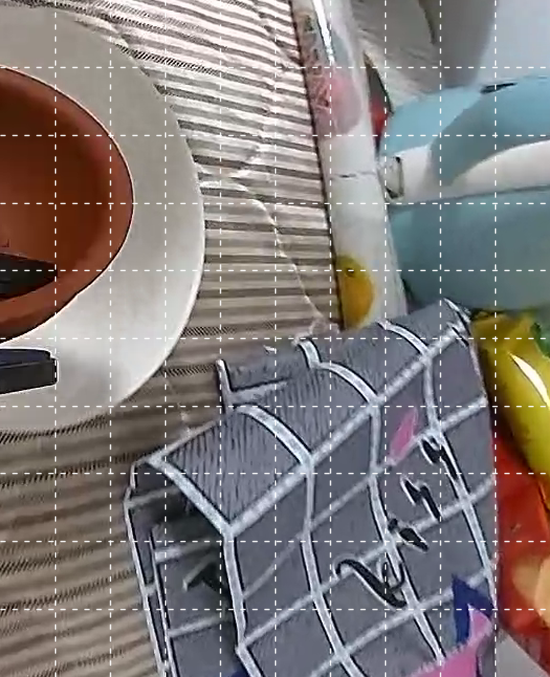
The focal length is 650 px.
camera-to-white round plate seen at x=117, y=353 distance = 189 mm
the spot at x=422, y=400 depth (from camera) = 292 mm
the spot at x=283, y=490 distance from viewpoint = 222 mm
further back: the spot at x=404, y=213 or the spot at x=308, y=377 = the spot at x=404, y=213
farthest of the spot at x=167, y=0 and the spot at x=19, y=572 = the spot at x=167, y=0
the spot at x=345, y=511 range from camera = 270 mm
